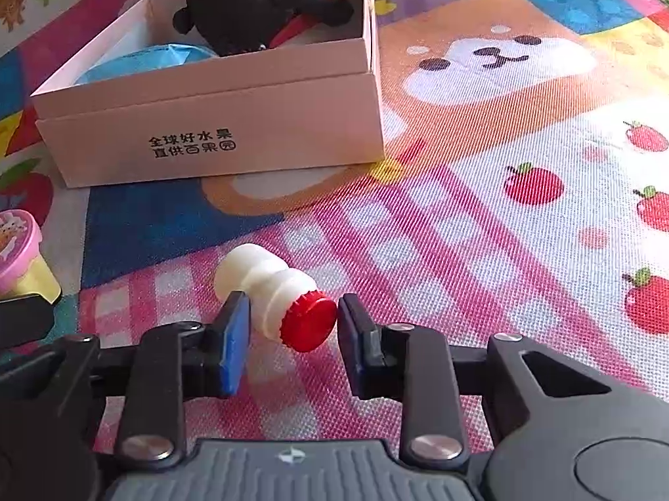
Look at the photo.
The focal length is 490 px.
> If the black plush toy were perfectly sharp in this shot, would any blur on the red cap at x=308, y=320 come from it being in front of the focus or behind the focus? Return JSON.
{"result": "in front of the focus"}
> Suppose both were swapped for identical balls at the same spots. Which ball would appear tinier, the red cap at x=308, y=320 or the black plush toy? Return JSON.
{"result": "the black plush toy"}
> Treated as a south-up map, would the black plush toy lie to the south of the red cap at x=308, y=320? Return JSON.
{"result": "yes"}
